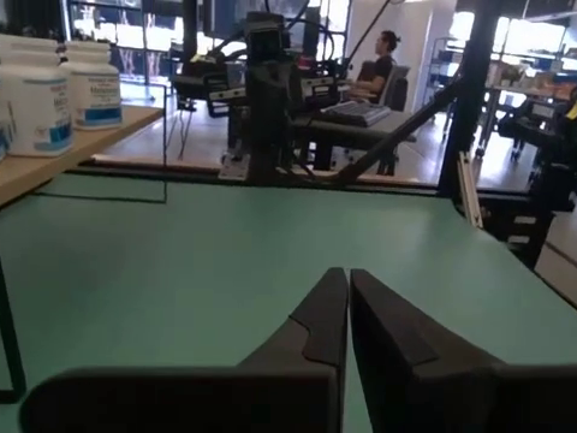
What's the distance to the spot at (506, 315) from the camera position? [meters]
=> 0.402 meters.
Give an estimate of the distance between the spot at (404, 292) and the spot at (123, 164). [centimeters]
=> About 56.5 centimeters.
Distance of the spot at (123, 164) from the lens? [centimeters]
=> It's roughly 74.1 centimeters from the lens.
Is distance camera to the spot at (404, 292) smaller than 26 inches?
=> Yes.
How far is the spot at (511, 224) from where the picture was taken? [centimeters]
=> Close to 75.4 centimeters.
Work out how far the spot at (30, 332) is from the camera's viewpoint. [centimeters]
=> Its depth is about 33.4 centimeters.
